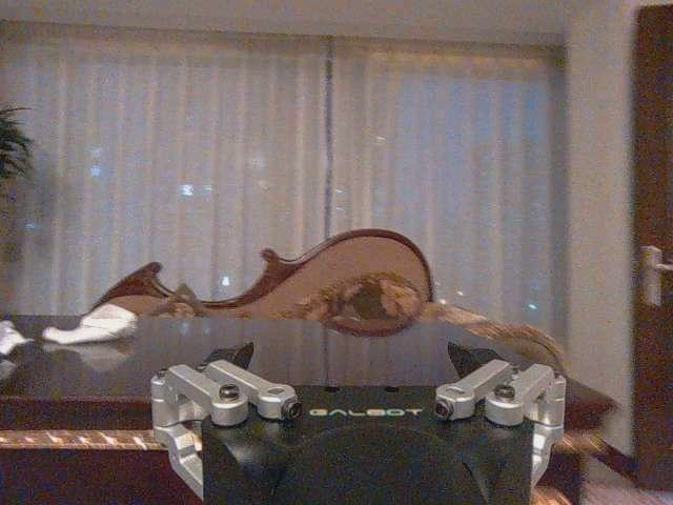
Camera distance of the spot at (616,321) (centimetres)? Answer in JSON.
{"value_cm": 187.9}
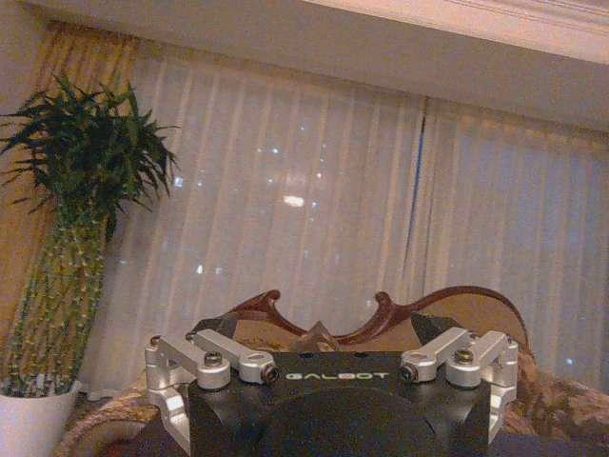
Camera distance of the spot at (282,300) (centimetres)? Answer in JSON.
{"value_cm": 253.1}
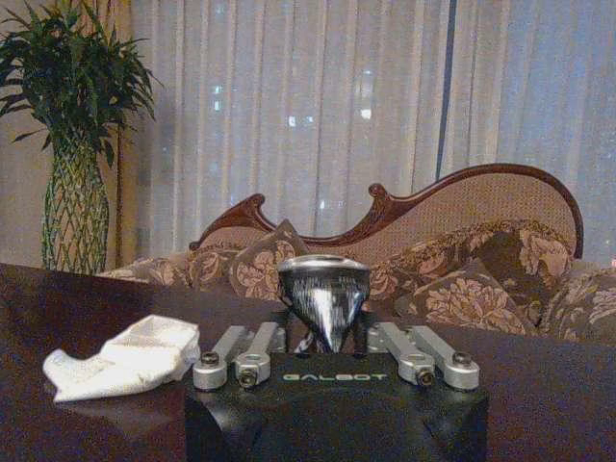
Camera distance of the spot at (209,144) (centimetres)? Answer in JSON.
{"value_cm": 252.2}
